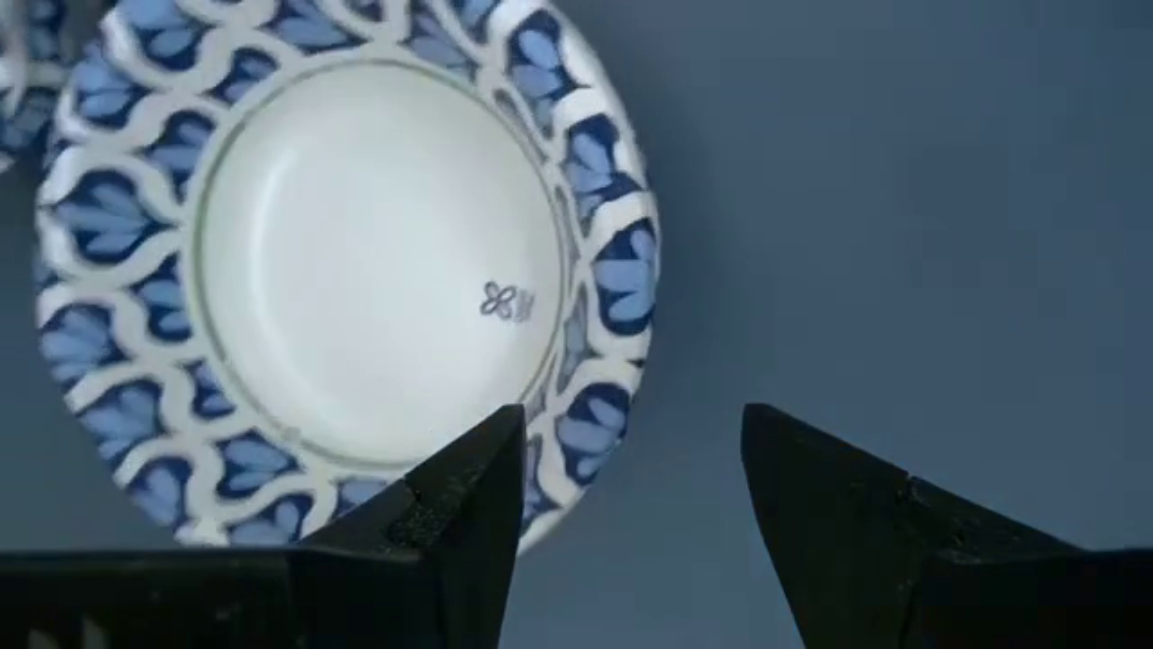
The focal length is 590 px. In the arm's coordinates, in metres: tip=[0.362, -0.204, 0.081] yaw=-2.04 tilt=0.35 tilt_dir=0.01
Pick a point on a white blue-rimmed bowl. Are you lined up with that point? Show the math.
White blue-rimmed bowl: at (346, 217)
Going straight down, the gripper lands at: (656, 379)
Error right in the image ≈ -0.094 m
Error up in the image ≈ 0.051 m
Image right, in the arm's axes = (cos(yaw), sin(yaw)) = (cos(-2.04), sin(-2.04)) = (-0.452, -0.892)
Image up, in the arm's axes = (-sin(yaw), cos(yaw)) = (0.892, -0.452)
Move = error right × image right + error up × image up = -0.094 × (-0.452, -0.892) + 0.051 × (0.892, -0.452) = (0.088, 0.061) m
Goal = tip + move = (0.362, -0.204) + (0.088, 0.061) = (0.450, -0.143) m
Length of the move = √(0.088² + 0.061²) = 0.107 m
Lined up (within 0.02 m)? 0.107 ≥ 0.02, so no
